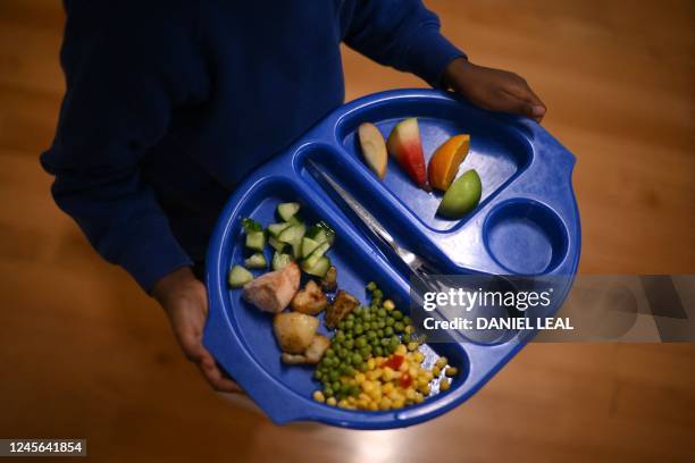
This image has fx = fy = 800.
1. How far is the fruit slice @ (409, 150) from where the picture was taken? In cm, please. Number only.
72.0
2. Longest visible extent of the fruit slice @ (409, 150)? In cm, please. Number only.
6.4
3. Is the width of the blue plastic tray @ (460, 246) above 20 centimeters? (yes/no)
yes
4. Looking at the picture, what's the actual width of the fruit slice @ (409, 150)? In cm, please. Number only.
2.9
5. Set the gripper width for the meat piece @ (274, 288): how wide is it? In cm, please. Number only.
3.3
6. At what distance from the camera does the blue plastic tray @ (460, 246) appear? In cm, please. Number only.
70.8
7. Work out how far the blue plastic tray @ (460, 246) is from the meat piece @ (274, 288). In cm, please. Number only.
17.1
